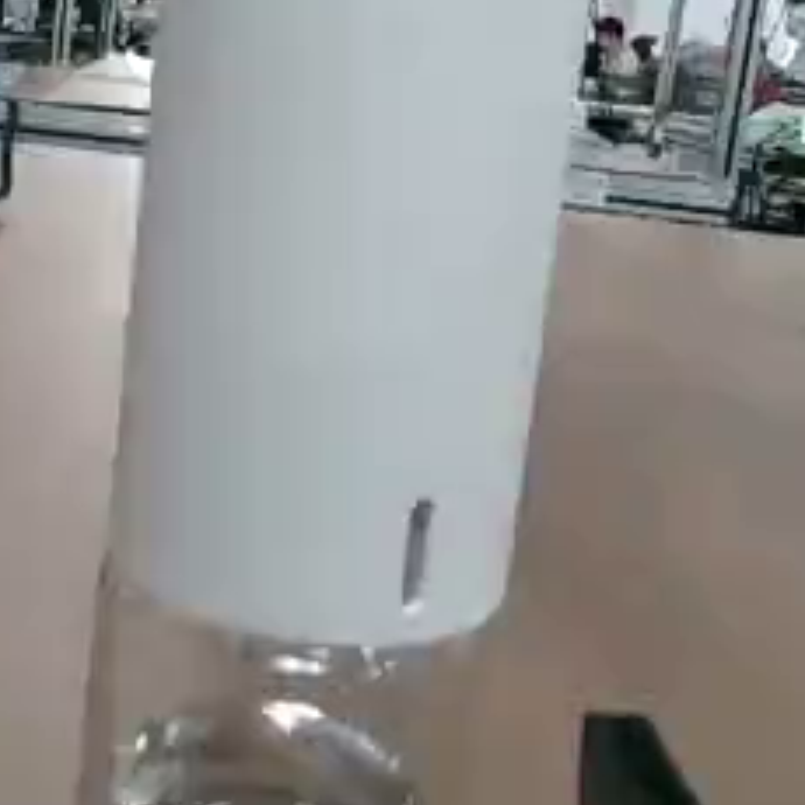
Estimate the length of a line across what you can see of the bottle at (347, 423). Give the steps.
True size ~ 5.4 cm
Opposite edges: (123, 400), (523, 442)
Apparent size = sqrt((523 - 123)**2 + (442 - 400)**2) = 402 px
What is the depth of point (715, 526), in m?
0.470
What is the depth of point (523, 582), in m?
0.399
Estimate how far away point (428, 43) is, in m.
0.161
